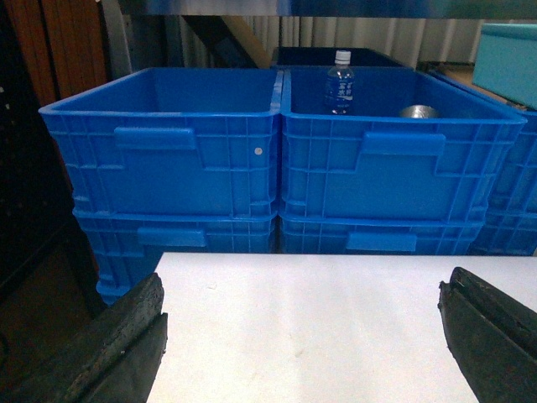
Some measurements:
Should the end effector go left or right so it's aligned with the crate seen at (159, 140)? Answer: Left
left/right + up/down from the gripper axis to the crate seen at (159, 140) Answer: 15.3 centimetres to the left, 7.4 centimetres down
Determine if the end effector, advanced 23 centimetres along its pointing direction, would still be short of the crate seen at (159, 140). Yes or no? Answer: Yes
